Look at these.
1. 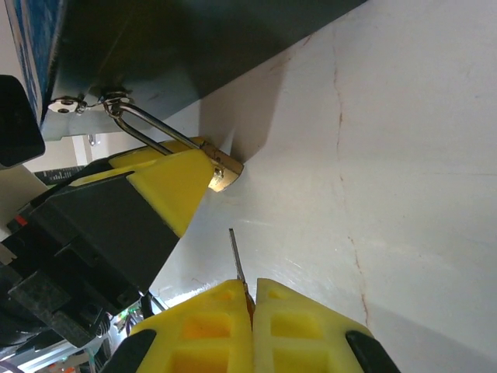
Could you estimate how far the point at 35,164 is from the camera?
638 mm
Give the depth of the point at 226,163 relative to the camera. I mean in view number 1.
167 mm
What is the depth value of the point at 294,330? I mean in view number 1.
73 mm
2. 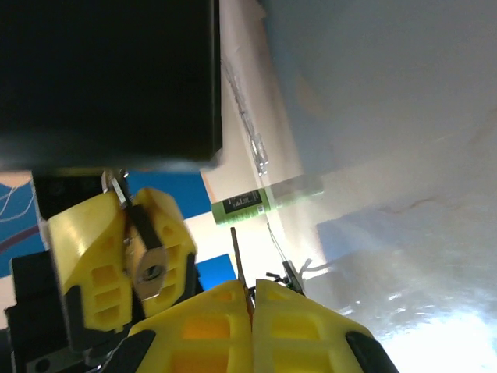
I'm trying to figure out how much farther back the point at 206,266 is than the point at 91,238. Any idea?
699 mm
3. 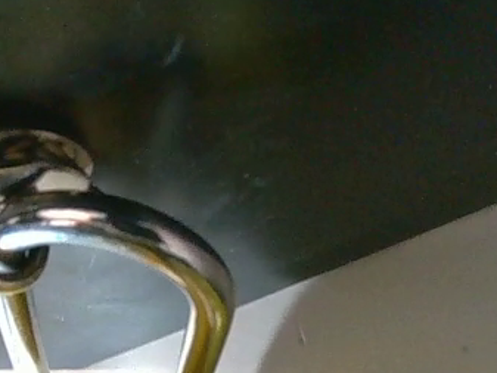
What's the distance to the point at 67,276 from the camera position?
97 mm
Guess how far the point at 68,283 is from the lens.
100 mm
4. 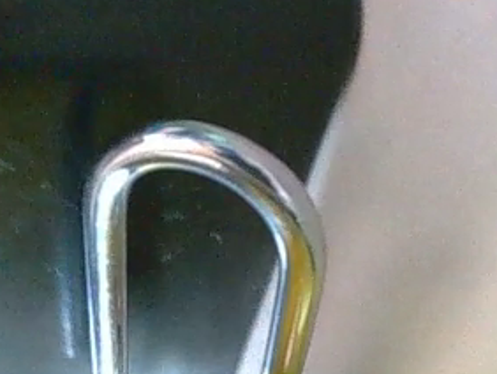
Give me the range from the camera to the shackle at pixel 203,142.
71 mm
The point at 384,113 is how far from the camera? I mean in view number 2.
89 mm
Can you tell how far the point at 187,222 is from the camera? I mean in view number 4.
97 mm
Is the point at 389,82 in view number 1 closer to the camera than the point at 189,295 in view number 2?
yep
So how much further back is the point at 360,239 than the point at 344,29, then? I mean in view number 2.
48 mm
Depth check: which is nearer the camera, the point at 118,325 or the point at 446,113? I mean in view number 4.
the point at 446,113
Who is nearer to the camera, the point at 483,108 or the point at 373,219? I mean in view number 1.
the point at 483,108
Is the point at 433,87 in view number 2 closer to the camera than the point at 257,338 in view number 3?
yep
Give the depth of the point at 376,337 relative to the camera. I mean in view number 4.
84 mm
